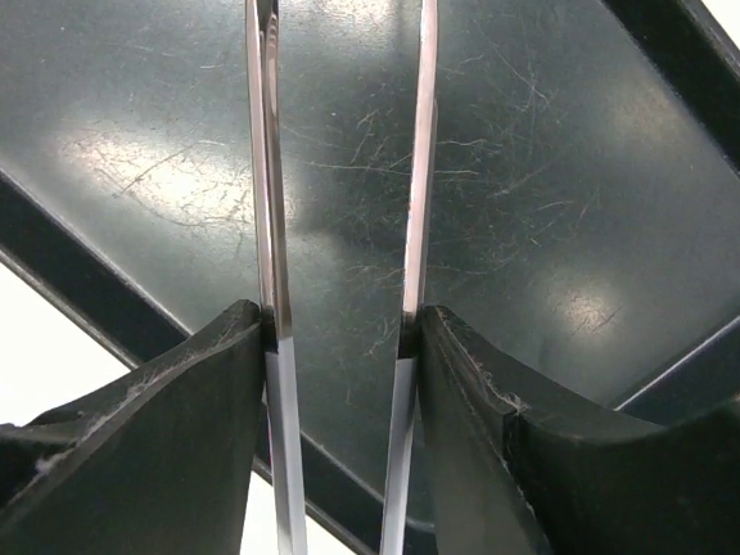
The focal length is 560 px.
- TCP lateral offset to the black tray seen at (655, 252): 0.129 m right
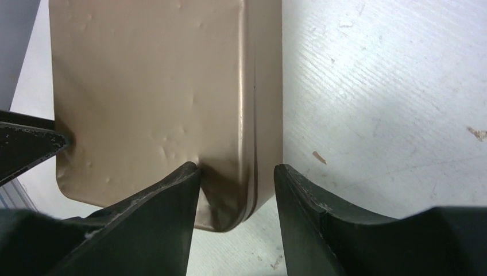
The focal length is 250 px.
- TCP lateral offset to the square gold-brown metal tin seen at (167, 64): 0.043 m left
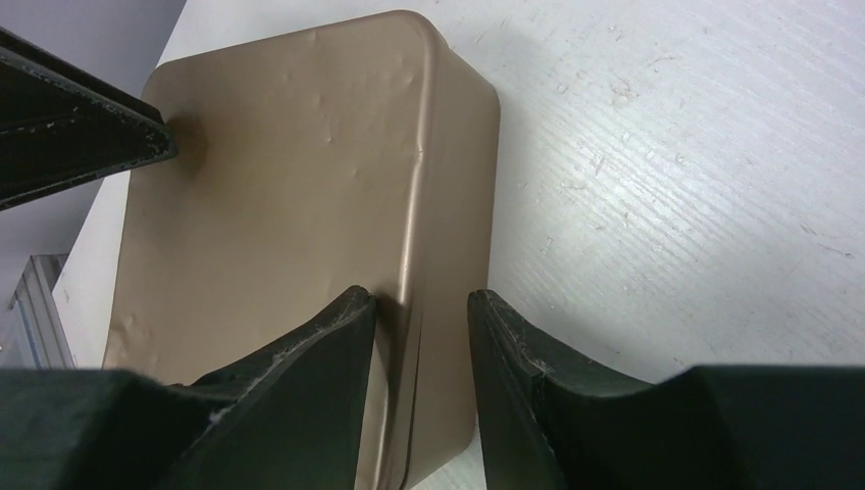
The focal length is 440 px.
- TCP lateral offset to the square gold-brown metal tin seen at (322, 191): 0.037 m left
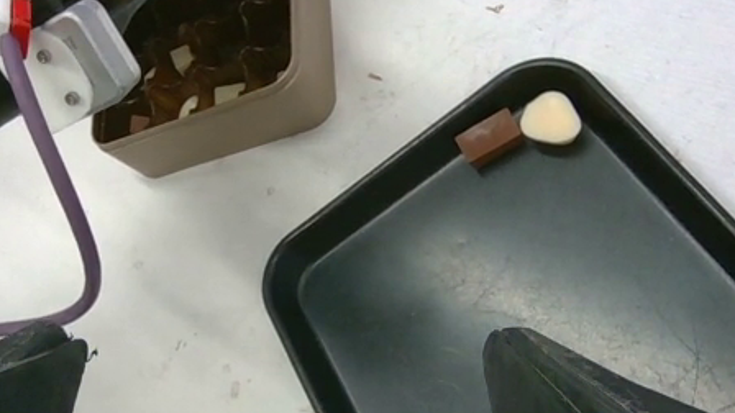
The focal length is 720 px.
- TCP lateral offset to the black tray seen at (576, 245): 0.163 m right
